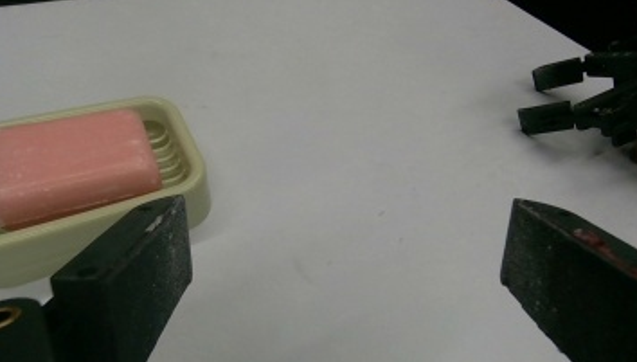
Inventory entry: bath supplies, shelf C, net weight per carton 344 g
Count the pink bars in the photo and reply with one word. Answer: One
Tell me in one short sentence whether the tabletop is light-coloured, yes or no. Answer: Yes, the tabletop is light-coloured.
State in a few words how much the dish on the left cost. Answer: Can't tell from the photo.
camera to the dish at x=35, y=249 distance pls
A rough figure will do. Reply in plain English. Answer: The estimated depth of the dish at x=35, y=249 from the camera is 18 cm.
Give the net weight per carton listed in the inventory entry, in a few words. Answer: 344 g per carton
Distance from camera: which is greater, pixel x=333, y=24 or pixel x=74, y=153? Reply in plain English. Answer: Comparing pixel x=74, y=153 and pixel x=333, y=24, the more distant object is pixel x=333, y=24.
